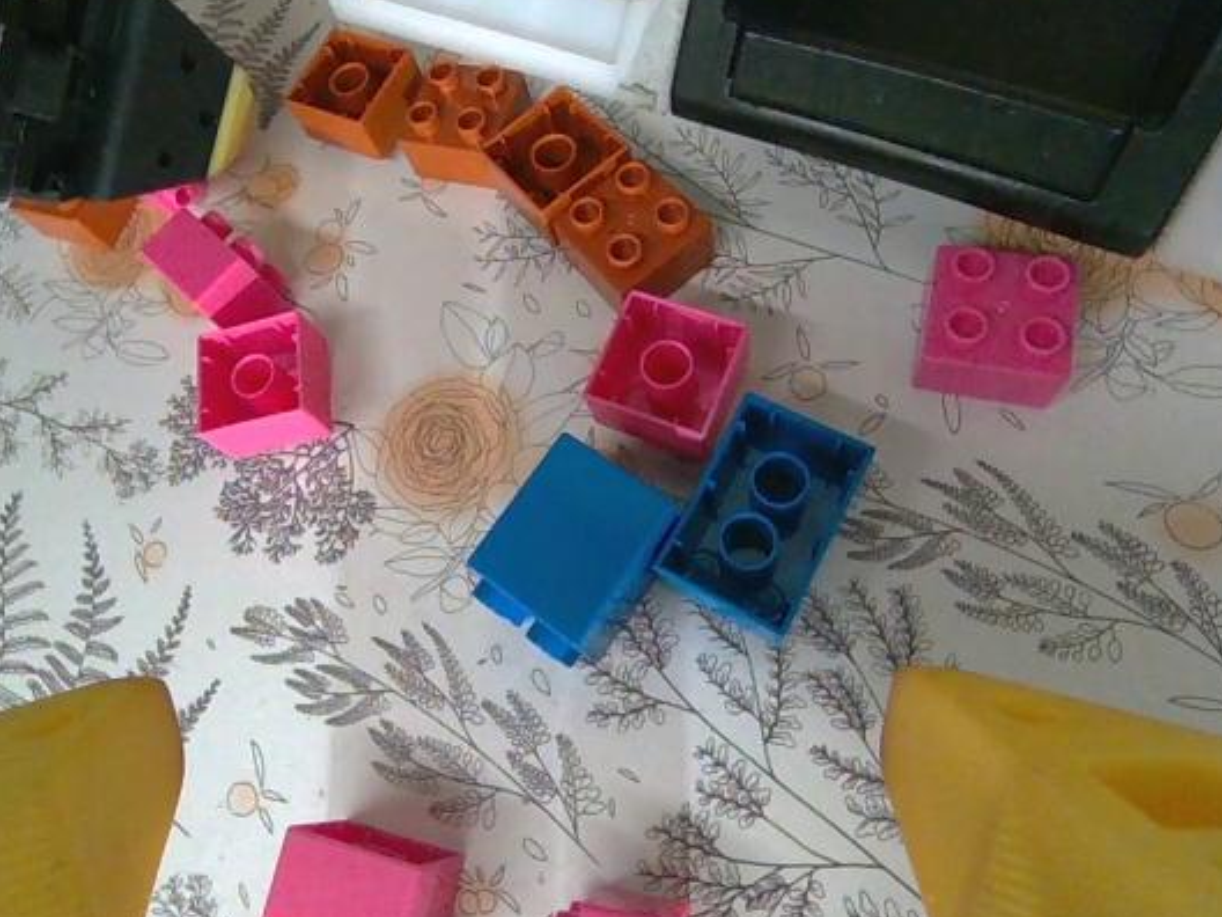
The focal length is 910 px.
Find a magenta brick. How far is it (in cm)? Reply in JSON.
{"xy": [346, 874], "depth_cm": 18.4}
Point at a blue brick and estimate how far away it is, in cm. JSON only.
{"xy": [783, 478], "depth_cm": 21.4}
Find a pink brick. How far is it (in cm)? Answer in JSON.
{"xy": [1005, 306], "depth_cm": 21.1}
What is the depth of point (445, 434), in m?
0.253
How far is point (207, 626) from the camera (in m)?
0.247
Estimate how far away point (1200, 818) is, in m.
0.070
